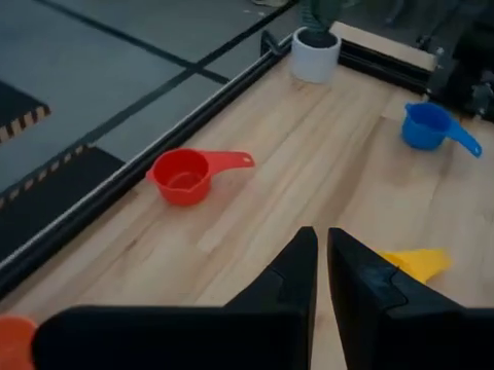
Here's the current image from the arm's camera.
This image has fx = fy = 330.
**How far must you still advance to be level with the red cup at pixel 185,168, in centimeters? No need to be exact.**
I'd say 36 cm.

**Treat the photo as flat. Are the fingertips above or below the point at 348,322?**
In the photo, the fingertips are above the point at 348,322.

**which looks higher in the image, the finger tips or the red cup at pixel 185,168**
In the image, the red cup at pixel 185,168 appears higher than the finger tips.

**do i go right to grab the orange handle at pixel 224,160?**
no

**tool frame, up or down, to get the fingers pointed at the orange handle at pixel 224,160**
It's down in the gripper's frame.

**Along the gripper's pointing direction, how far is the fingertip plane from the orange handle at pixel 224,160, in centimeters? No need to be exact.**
35 cm ahead.

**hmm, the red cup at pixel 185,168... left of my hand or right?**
From what I can see, left.

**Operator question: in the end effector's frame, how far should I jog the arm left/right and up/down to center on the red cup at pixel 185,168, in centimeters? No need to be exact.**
Move 17 cm to the left and 8 cm down.

